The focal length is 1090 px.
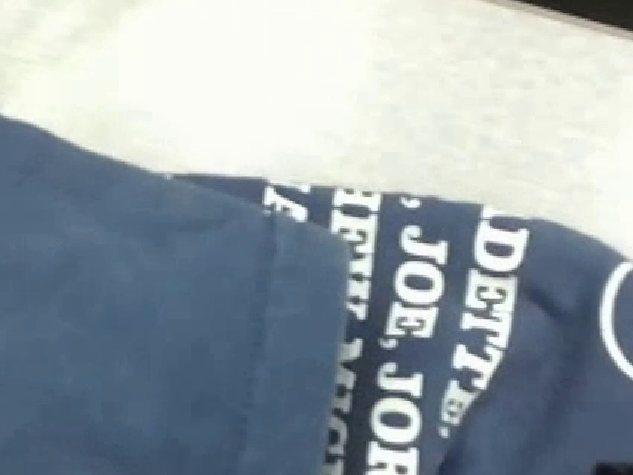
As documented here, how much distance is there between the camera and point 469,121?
262mm

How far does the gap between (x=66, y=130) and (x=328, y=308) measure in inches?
3.06

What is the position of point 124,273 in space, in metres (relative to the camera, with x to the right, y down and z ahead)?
(-0.044, 0.008, 0.251)

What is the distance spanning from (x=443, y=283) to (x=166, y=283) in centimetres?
6.1

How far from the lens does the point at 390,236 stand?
0.838ft

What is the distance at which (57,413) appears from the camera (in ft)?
0.805

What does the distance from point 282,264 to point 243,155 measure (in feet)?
0.098

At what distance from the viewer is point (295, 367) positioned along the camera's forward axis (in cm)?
24.3

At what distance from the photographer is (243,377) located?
0.243 m

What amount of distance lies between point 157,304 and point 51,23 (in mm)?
76

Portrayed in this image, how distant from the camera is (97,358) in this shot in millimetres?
248

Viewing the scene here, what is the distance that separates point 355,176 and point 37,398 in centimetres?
8.9

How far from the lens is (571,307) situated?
0.249m

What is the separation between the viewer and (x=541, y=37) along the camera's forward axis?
26.4cm

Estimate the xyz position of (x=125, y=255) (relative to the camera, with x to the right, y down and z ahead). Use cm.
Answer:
(-4.4, 0.4, 25.2)

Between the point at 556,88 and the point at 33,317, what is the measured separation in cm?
12.7

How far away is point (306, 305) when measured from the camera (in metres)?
0.246

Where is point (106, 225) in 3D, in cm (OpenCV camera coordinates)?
(-4.9, -0.3, 25.4)
